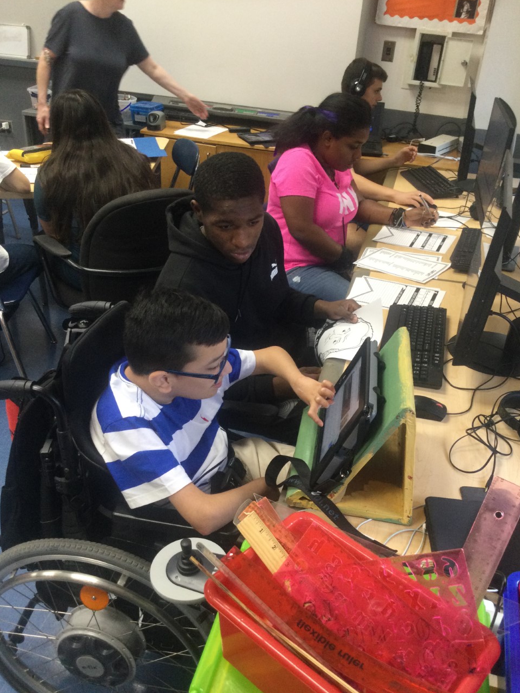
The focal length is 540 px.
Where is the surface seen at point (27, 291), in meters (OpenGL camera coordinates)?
(-0.96, 0.23, -2.23)

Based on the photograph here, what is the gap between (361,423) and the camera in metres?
0.88

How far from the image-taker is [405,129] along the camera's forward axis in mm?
3643

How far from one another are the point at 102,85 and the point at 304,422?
2735mm

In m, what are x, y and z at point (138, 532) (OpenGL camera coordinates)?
(-0.25, -0.38, -1.12)

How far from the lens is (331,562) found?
70 cm

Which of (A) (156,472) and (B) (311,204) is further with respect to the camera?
(B) (311,204)

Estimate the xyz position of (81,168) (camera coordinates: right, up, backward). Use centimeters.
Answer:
(-65, 65, -198)

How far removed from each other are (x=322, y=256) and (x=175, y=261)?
80 centimetres

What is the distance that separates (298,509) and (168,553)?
27cm

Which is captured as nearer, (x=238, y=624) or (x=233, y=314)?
(x=238, y=624)

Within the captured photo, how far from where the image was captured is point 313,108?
1944 mm

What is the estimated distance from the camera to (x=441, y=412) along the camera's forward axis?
126cm

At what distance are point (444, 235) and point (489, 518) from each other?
163 centimetres

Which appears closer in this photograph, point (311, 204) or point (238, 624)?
point (238, 624)

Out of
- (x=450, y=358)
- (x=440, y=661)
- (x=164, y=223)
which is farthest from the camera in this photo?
(x=164, y=223)

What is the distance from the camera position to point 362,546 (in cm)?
74

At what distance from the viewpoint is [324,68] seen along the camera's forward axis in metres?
3.52

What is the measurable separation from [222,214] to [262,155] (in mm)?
2239

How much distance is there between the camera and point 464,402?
133 centimetres

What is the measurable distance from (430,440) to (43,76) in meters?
2.93

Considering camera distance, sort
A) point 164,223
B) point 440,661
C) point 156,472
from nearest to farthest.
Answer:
point 440,661, point 156,472, point 164,223

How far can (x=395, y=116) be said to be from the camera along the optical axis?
3.64 metres
